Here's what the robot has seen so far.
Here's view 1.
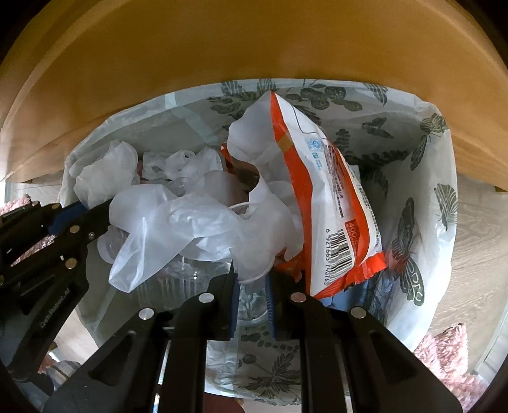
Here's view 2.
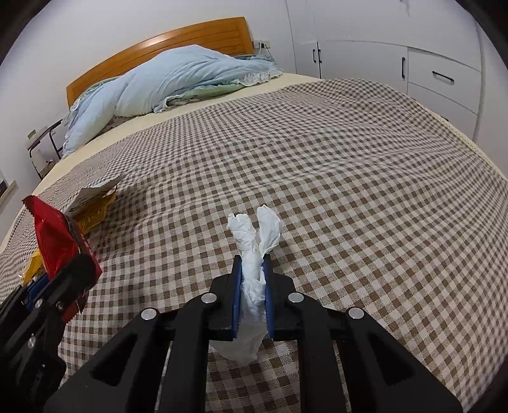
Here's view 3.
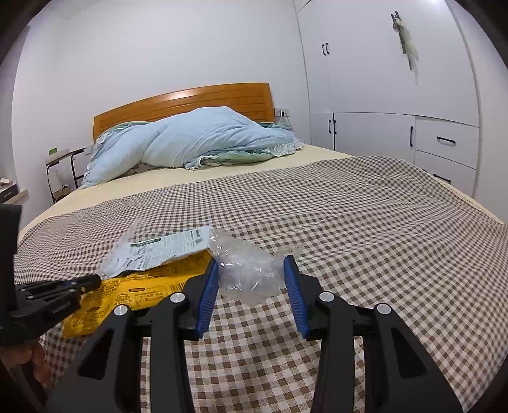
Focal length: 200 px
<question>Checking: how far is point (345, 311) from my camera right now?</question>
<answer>around 6.8 cm</answer>
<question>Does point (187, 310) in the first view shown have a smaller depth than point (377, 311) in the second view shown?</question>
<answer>yes</answer>
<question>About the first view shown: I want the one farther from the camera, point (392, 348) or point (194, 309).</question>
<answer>point (194, 309)</answer>
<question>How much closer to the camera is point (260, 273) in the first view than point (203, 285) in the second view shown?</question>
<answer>3.5 cm</answer>
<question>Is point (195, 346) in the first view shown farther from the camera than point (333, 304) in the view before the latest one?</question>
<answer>no</answer>
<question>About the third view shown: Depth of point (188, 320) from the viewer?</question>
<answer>around 6.8 cm</answer>
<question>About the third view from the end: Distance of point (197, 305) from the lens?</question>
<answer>around 7.1 cm</answer>
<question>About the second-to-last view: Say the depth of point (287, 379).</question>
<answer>around 8.6 cm</answer>
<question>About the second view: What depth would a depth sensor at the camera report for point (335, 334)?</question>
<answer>around 6.2 cm</answer>
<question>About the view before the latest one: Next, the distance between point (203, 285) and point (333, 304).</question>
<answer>around 9.6 cm</answer>
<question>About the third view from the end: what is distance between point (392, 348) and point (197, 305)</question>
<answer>around 7.7 cm</answer>
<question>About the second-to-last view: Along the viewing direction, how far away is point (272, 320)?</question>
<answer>around 6.6 cm</answer>
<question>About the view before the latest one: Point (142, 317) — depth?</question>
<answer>around 6.2 cm</answer>
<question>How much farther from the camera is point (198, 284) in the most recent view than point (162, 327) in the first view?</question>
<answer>2.7 cm</answer>
